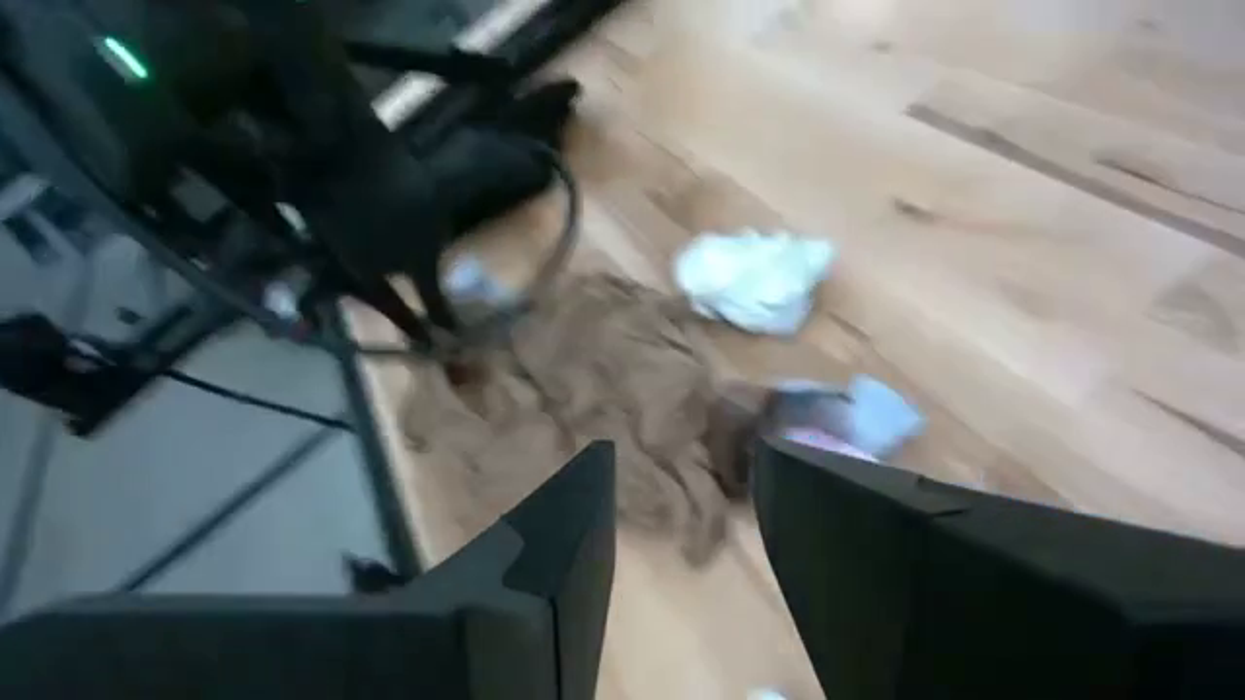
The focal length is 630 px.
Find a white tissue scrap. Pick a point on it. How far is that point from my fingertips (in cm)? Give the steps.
Where the fingertips would meet: pixel (686, 462), depth ≈ 10.9 cm
White tissue scrap: pixel (749, 273), depth ≈ 31.7 cm
Ahead = object depth - fingertip depth = 31.7 - 10.9 = 20.8 cm
Right of the fingertips ≈ 5.2 cm
Down from the fingertips ≈ -5.9 cm
Straight-line distance = √(ahead² + right² + down²) = √(20.8² + 5.2² + (-5.9)²) = 22.2 cm
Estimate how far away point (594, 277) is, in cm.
35.1
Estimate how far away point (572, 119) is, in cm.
50.7
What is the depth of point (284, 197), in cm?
28.5
